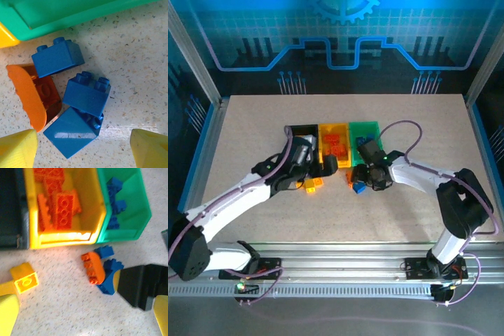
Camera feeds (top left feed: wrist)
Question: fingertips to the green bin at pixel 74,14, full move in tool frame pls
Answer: 0.6cm to the left, 7.5cm up, 3.0cm forward

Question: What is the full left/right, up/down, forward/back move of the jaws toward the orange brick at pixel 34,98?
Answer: 4.1cm to the left, 1.3cm up, 2.9cm forward

